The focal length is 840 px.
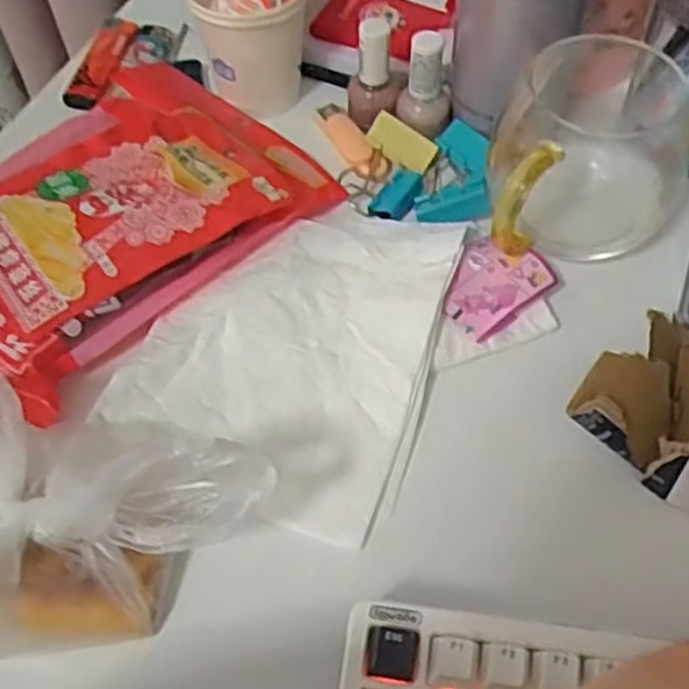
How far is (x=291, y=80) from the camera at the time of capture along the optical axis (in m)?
0.542

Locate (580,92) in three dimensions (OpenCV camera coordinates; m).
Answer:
(0.140, -0.149, 0.511)

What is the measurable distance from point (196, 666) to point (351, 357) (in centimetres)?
16.5

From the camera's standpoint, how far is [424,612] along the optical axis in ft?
1.066

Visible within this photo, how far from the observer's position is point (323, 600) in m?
0.370

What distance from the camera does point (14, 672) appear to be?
1.143ft

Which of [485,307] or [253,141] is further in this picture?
[253,141]

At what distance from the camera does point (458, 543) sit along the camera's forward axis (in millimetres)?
388

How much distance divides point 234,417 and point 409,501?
9.5cm

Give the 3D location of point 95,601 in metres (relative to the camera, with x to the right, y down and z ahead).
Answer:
(-0.105, 0.109, 0.349)

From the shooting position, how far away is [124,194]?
462mm

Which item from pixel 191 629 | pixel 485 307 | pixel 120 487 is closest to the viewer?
pixel 120 487

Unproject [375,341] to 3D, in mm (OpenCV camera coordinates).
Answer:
(16, -1, 426)

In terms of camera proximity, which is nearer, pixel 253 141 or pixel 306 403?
pixel 306 403

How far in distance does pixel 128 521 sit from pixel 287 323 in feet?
0.480

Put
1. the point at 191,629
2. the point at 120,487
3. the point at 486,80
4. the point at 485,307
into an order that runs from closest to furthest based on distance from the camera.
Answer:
the point at 120,487 < the point at 191,629 < the point at 485,307 < the point at 486,80

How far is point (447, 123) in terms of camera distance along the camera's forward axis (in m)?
0.518

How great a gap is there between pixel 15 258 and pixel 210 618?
214 mm

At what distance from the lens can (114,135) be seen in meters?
0.499

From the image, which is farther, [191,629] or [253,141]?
[253,141]

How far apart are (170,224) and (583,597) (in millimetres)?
277

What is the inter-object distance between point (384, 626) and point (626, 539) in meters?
0.145

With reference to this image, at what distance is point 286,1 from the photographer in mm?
497
